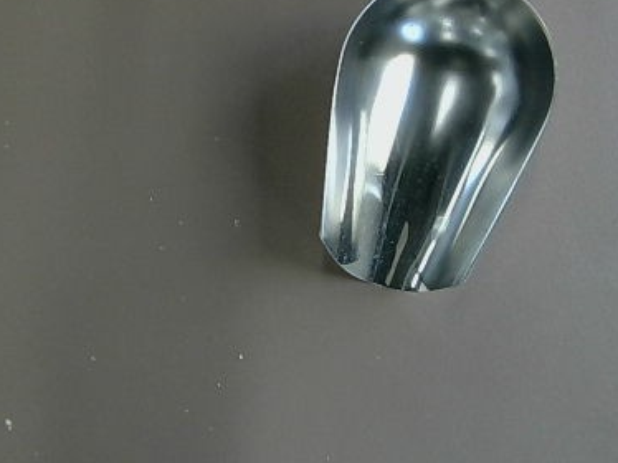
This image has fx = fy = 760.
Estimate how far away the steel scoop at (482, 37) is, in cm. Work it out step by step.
Physical size ≈ 8.5 cm
Edge pixels: (361, 13), (551, 51)
Size in pixels = √((551 − 361)² + (51 − 13)²) = 194 px
Depth = focal length × physical size ÷ size in pixels = 760 × 8.5 ÷ 194 = 33.3 cm
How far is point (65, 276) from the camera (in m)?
0.367
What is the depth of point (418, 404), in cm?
35.5
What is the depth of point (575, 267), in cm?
36.3
